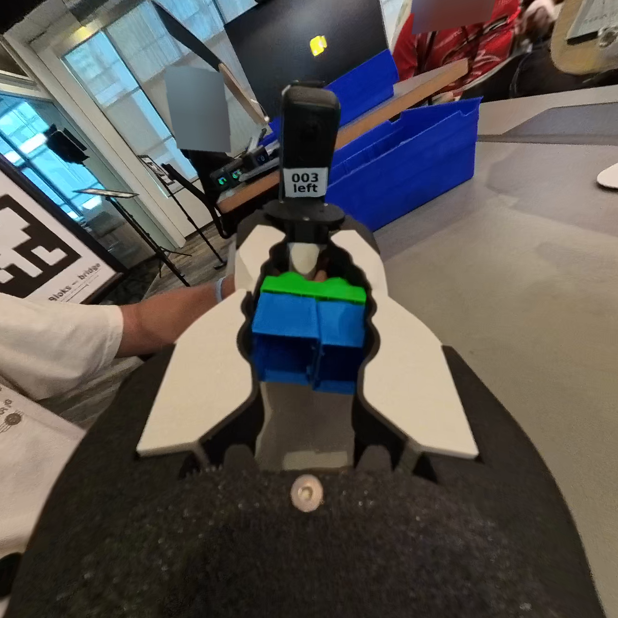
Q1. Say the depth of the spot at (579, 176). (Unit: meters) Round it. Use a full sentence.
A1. The spot at (579, 176) is at a depth of 0.31 meters.

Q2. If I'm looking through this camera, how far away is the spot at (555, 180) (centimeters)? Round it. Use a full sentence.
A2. The spot at (555, 180) is at a depth of 32 centimeters.

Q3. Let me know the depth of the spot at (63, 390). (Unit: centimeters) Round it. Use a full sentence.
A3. The camera sees the spot at (63, 390) at a depth of 38 centimeters.

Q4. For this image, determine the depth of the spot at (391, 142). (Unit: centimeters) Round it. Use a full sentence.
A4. Relative to the camera, the spot at (391, 142) sits at a depth of 54 centimeters.

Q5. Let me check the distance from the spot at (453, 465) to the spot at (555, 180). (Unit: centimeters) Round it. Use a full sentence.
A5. The spot at (453, 465) and the spot at (555, 180) are 43 centimeters apart.

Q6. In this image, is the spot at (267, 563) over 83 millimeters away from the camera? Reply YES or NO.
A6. NO

